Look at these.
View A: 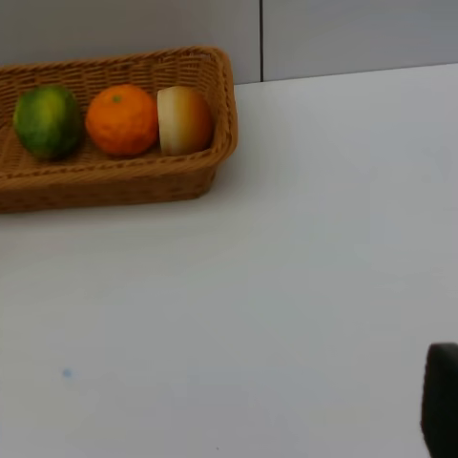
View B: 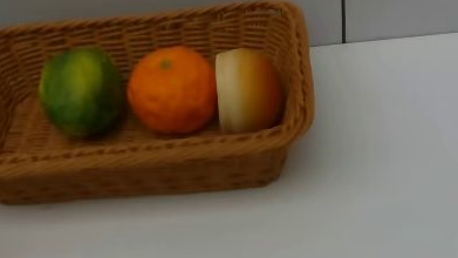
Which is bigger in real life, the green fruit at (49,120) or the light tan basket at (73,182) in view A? the light tan basket
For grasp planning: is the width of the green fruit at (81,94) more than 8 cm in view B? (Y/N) N
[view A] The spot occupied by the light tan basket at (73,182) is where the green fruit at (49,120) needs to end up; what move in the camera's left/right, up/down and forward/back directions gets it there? right 3.2 cm / down 5.8 cm / back 5.5 cm
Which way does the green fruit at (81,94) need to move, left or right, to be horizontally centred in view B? right
